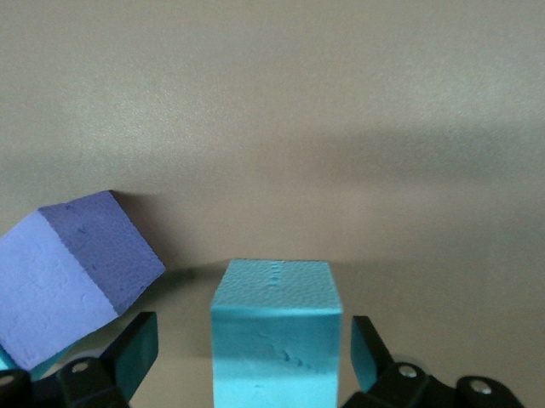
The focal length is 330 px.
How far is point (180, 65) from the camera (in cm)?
18.0
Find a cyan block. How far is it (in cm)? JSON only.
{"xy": [277, 309], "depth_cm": 14.2}
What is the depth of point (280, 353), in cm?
14.7
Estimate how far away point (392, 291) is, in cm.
20.1
